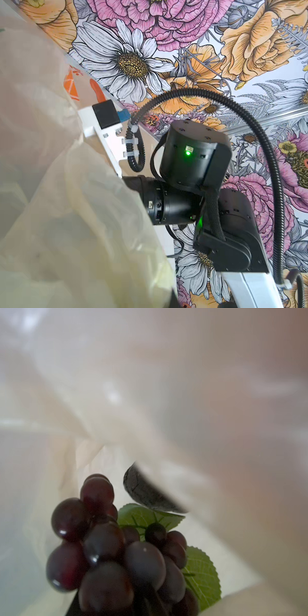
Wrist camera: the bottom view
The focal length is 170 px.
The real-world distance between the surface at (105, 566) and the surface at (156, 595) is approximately 0.9 in.
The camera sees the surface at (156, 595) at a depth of 2.6 in.
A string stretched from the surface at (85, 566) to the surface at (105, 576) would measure 0.7 in.
